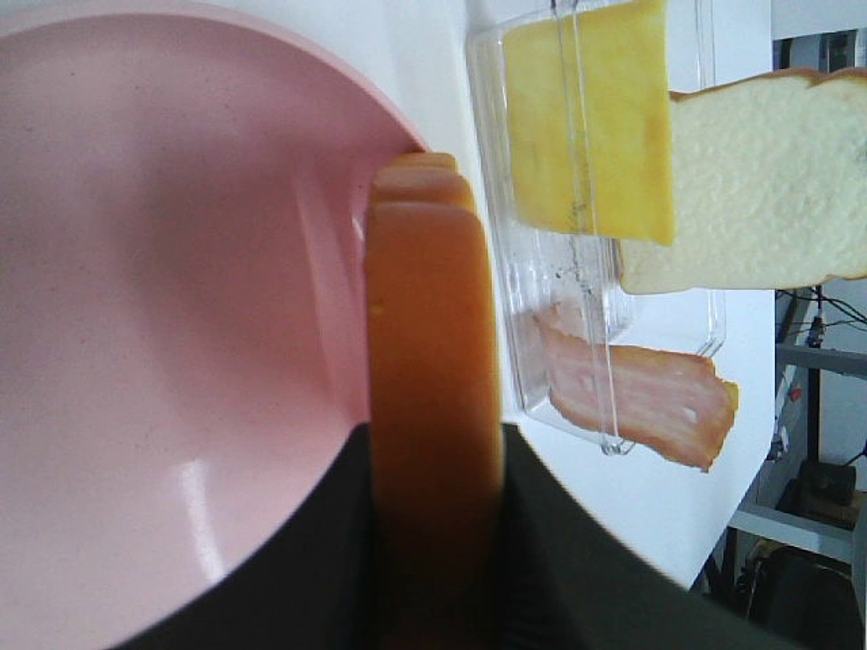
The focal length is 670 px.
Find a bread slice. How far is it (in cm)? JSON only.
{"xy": [768, 148], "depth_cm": 30.9}
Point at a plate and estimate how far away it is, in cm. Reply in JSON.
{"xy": [191, 152], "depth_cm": 17.8}
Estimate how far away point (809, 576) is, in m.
2.188
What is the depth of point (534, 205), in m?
0.276
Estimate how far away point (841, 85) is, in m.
0.289
